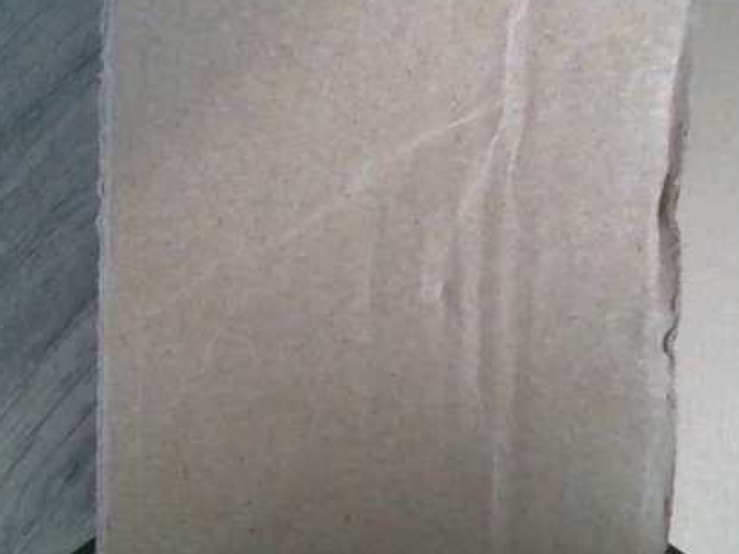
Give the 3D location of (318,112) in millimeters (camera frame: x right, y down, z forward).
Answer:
(-5, -16, 69)

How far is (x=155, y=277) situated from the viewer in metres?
0.070

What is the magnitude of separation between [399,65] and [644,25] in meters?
0.023

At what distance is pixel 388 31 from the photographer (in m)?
0.069

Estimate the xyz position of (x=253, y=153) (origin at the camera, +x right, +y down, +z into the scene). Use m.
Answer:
(-0.011, -0.012, 0.069)

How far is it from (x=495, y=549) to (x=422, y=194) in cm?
3.6

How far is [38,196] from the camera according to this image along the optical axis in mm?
255

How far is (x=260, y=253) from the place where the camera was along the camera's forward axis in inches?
2.72

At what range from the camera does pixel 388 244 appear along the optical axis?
0.069 metres

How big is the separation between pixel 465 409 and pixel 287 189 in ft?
0.091

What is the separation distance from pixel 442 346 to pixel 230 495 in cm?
2.6

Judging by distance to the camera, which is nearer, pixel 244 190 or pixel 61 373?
pixel 244 190

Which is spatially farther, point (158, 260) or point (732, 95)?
point (732, 95)

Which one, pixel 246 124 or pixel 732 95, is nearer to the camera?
pixel 246 124

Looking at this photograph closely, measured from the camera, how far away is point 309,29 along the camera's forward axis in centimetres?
6.9

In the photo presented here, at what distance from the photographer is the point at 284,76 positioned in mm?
69

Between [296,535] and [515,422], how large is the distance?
0.97 inches

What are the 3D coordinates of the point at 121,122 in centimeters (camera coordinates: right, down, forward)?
(-2.5, -1.5, 7.0)

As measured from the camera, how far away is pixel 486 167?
0.222 feet

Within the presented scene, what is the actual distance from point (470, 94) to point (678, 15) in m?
0.020

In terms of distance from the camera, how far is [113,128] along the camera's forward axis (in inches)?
2.78
